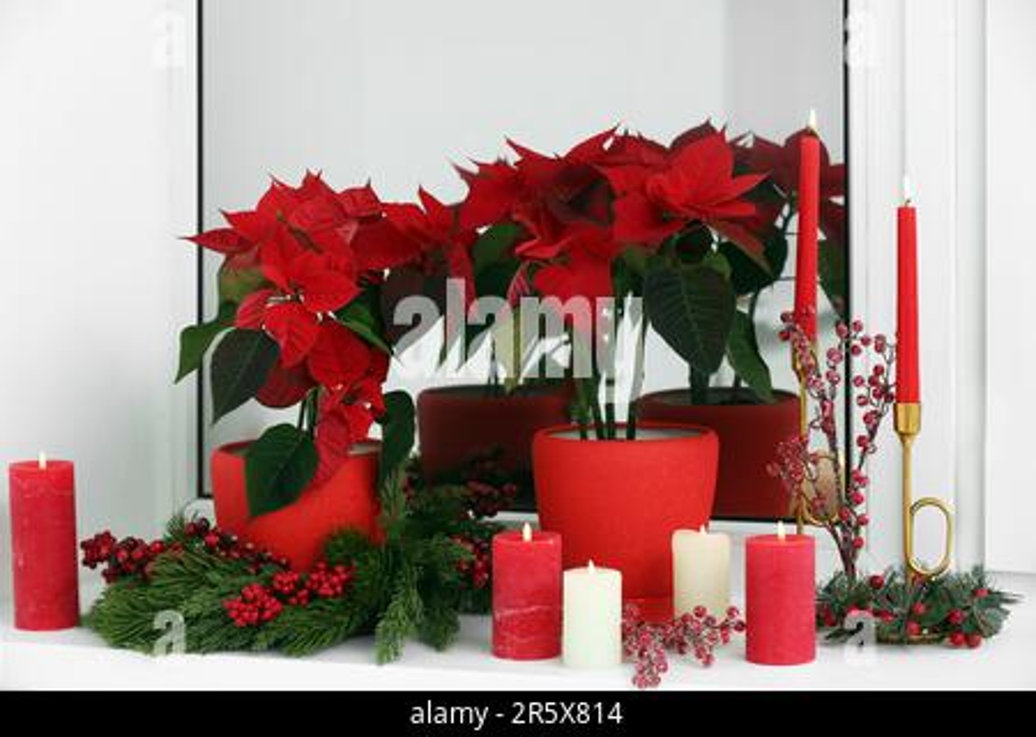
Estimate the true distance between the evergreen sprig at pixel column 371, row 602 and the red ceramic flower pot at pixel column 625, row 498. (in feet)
0.8
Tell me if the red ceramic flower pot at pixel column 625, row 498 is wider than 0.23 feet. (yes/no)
Yes
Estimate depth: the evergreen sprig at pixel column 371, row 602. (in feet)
6.0
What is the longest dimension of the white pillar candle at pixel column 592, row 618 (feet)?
0.3
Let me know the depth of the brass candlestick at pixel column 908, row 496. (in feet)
6.2
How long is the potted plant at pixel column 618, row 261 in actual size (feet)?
1.3
